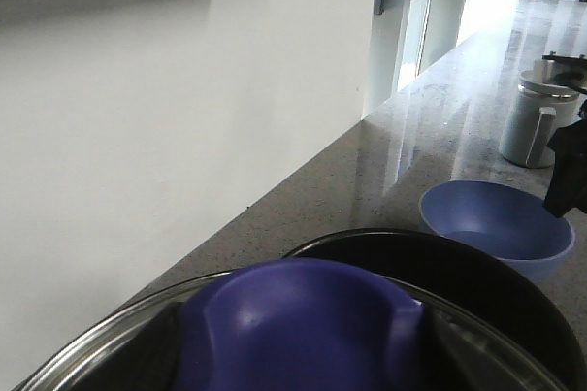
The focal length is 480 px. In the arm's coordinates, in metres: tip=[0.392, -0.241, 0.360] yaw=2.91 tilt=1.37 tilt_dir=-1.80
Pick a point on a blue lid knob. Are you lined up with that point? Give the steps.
Blue lid knob: at (296, 362)
Where the gripper would land if lowered straight down: (299, 338)
Error right in the picture ≈ -0.001 m
Error up in the picture ≈ -0.018 m
Picture right, in the arm's axes = (cos(yaw), sin(yaw)) = (cos(2.91), sin(2.91)) = (-0.973, 0.230)
Picture up, in the arm's axes = (-sin(yaw), cos(yaw)) = (-0.230, -0.973)
Move = error right × picture right + error up × picture up = -0.001 × (-0.973, 0.230) + (-0.018) × (-0.230, -0.973) = (0.005, 0.017) m
Goal = tip + move = (0.392, -0.241) + (0.005, 0.017) = (0.397, -0.224) m
Distance to move = √(0.005² + 0.017²) = 0.018 m
Lined up (within 0.02 m)? 0.018 < 0.02, so yes
